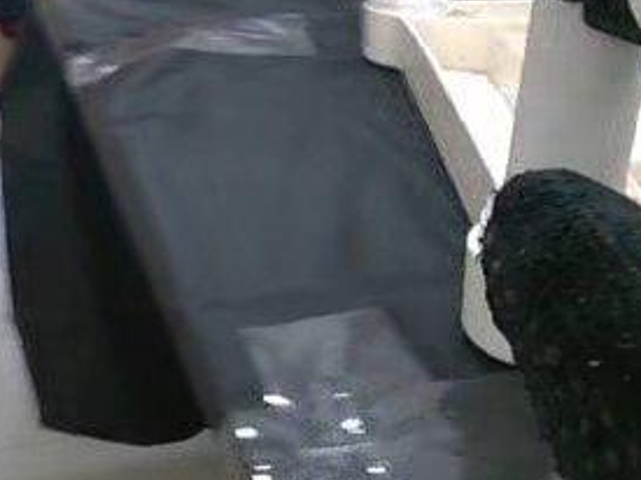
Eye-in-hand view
(1) What depth would a depth sensor at the camera report for the spot at (x=266, y=380) (inches)? Leave out the unit.
Solution: 12.9
(2) What's the distance from my viewpoint to the spot at (x=572, y=194) (inches)? Leave out the unit.
Solution: 3.7
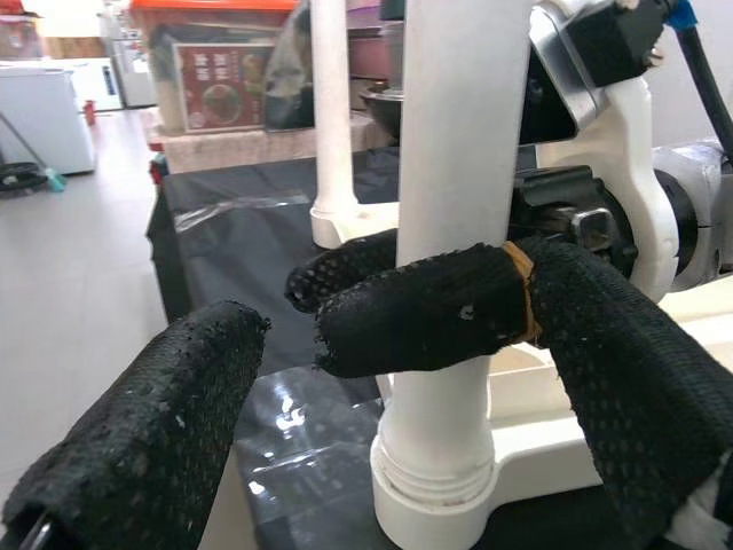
(3) What depth would a depth sensor at the camera report for the spot at (x=383, y=518) (inches)? Leave out the unit.
Solution: 8.2
(4) What's the distance from my viewpoint to the spot at (x=455, y=473) (inches)? Leave out the unit.
Solution: 7.6
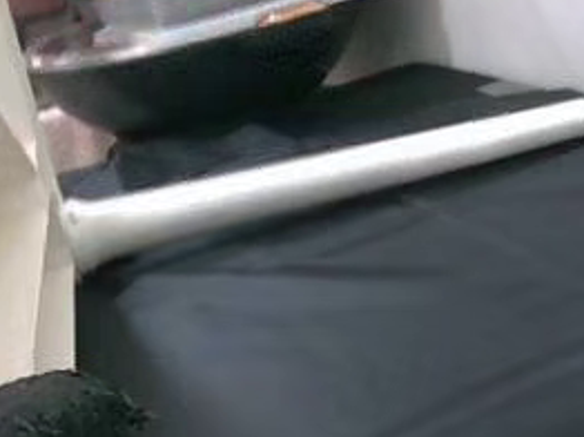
(5) What depth would a depth sensor at the camera report for the spot at (x=458, y=5) (inches)? Leave out the unit.
Solution: 34.8
(6) What's the distance from my viewpoint to the spot at (x=203, y=85) (inches)? Leave out the unit.
Solution: 34.8
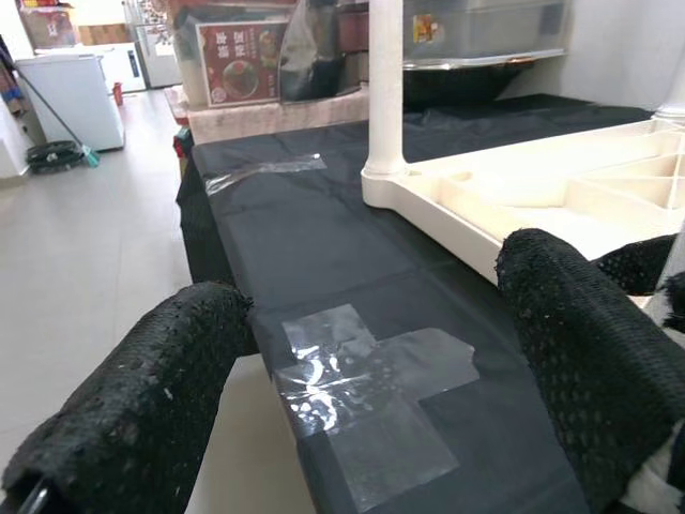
(7) What depth would a depth sensor at the camera report for the spot at (x=228, y=32) (inches)? Leave out the unit.
Solution: 41.2
(8) What's the distance from my viewpoint to the spot at (x=325, y=317) (inches)? Leave out the unit.
Solution: 12.7
